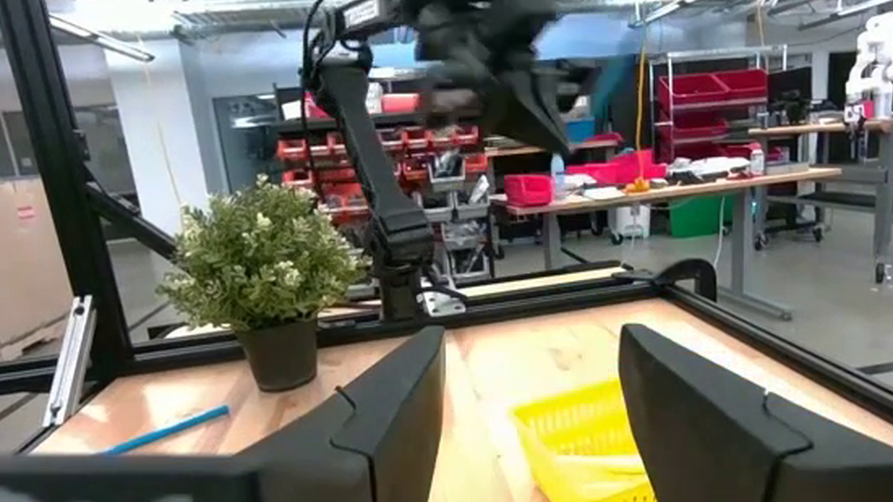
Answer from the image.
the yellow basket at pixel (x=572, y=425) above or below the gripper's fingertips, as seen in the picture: below
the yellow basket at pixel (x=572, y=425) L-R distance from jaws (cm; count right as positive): +5.7
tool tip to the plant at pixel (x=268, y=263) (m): 0.450
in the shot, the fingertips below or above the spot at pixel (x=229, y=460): above
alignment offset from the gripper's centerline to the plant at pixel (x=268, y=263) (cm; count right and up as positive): [-21.7, -12.8]
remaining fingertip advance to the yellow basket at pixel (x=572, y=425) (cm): 22.0
